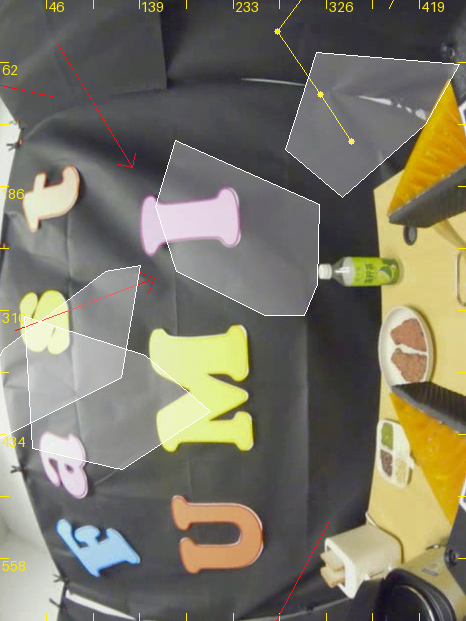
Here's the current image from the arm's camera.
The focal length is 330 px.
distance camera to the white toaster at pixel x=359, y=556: 527 mm
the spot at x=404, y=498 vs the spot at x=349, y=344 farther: the spot at x=349, y=344
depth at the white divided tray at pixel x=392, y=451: 627 mm
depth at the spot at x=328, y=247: 843 mm
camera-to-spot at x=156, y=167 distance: 856 mm
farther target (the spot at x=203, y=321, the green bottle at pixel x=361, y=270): the spot at x=203, y=321
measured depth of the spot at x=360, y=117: 814 mm
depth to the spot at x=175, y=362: 877 mm
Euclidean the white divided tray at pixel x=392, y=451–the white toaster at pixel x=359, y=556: 286 mm
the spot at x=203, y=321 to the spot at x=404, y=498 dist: 754 mm
